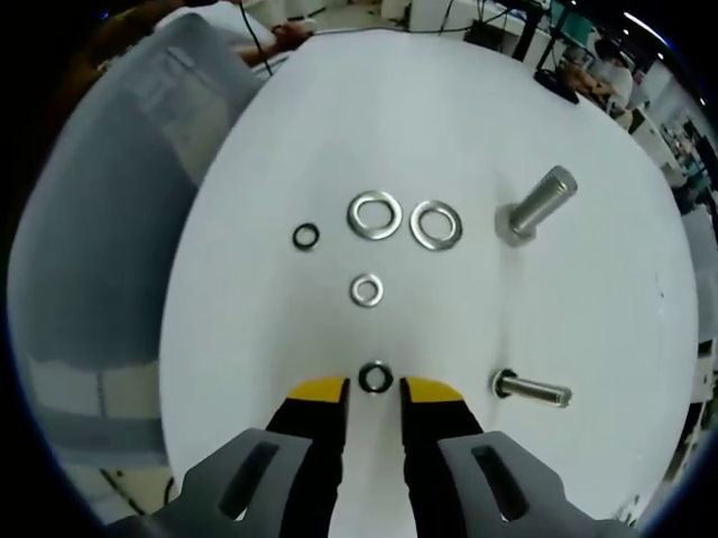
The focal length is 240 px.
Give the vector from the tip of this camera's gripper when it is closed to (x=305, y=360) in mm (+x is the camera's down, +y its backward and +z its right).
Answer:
(-13, 0, -38)

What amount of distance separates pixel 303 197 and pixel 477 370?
158 mm

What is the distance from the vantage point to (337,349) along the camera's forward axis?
0.418 ft

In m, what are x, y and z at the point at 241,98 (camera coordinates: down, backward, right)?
(-0.213, -0.199, -0.151)

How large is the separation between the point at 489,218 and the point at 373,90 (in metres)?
0.17

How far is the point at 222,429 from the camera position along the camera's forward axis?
112mm

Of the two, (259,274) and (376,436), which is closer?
(376,436)

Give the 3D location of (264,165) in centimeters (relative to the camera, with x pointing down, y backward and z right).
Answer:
(-8.7, -16.5, -8.2)

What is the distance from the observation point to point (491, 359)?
0.12m

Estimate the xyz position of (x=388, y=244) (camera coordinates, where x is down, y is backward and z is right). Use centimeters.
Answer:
(-1.8, -14.3, 1.3)

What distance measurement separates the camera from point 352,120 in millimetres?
176

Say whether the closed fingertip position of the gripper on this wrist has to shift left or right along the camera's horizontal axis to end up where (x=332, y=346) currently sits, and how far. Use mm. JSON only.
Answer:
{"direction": "left", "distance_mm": 23}

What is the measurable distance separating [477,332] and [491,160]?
140 millimetres

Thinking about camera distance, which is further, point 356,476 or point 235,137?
point 235,137

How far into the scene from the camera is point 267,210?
15.2 cm

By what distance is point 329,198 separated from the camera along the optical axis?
153 millimetres

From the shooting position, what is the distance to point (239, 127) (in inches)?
7.20

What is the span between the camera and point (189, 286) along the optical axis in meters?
0.14

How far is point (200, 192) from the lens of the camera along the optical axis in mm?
162

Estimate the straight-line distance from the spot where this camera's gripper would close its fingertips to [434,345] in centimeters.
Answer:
4.0

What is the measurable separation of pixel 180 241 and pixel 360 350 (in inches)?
6.53

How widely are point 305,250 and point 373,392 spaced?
0.09 m

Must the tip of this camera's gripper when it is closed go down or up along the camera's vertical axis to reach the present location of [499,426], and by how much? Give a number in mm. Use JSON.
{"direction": "down", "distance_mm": 35}

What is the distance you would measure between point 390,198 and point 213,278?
0.13 metres

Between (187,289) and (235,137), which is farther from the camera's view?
(235,137)
